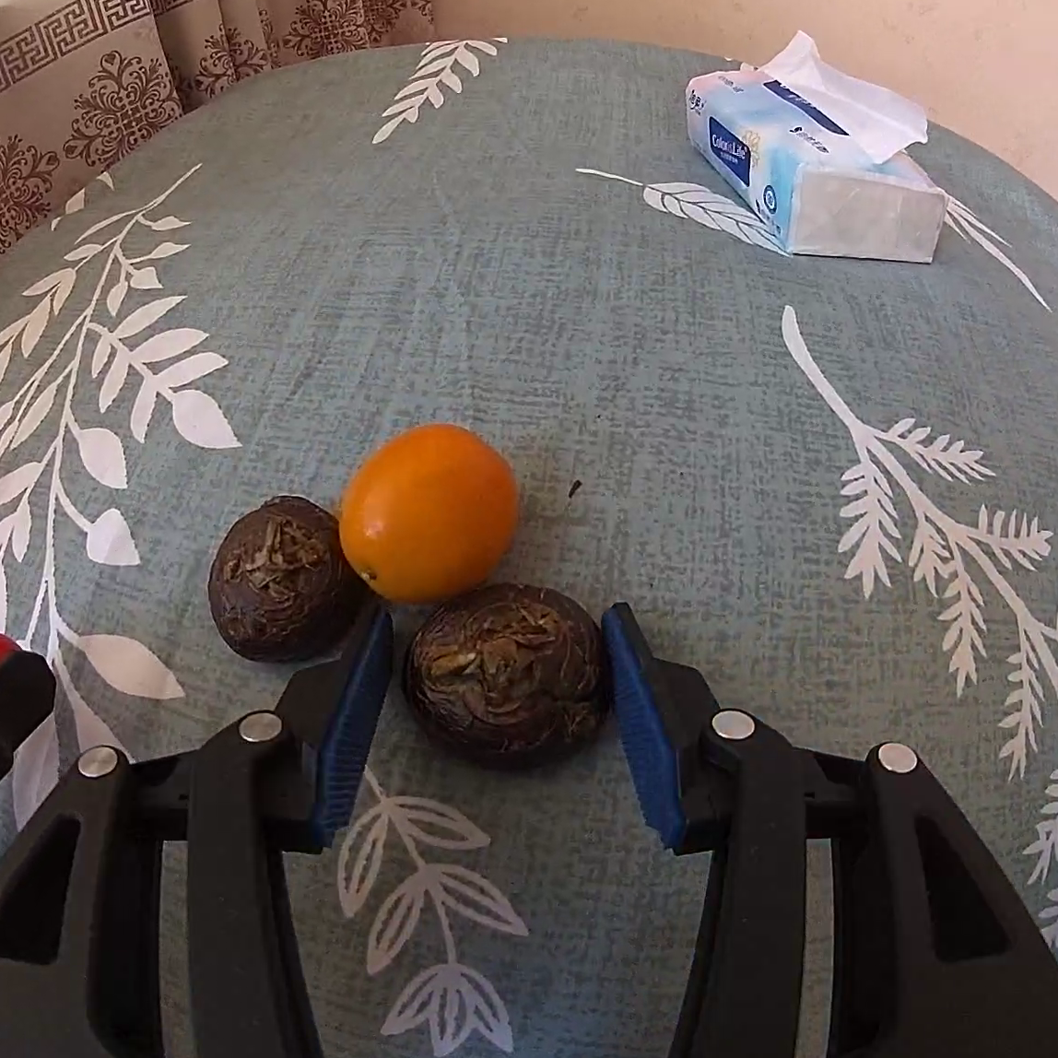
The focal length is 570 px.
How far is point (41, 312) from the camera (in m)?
0.221
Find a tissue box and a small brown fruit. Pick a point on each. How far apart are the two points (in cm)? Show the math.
Tissue box: pixel (786, 158), depth: about 17.6 cm
Small brown fruit: pixel (505, 665), depth: about 9.9 cm
Gap across the image: about 19.7 cm
Depth gap = 17.6 - 9.9 = 7.7 cm
Total distance = sqrt(gap across the image^2 + depth gap^2) = sqrt(19.7^2 + 7.7^2) = 21.2 cm
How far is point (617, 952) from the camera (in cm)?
8.3
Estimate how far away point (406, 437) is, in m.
0.121
